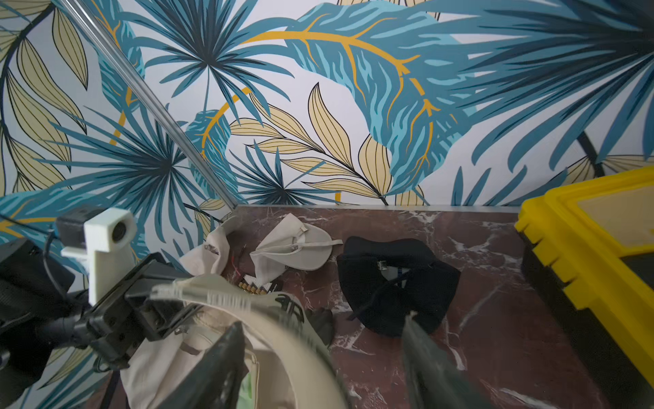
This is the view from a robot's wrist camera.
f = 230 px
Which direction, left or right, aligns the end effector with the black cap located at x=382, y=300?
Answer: right
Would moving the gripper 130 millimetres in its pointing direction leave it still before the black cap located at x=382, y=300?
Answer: yep
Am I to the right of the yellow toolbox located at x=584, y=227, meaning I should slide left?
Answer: nope
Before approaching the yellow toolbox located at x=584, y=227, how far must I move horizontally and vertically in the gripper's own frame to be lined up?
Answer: right: 302 millimetres / down: 56 millimetres
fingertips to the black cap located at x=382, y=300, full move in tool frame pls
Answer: right: 115 millimetres / down: 266 millimetres / forward: 253 millimetres
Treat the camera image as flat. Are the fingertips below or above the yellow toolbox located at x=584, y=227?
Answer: below
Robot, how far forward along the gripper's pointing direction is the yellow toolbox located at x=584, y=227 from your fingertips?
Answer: 164 millimetres
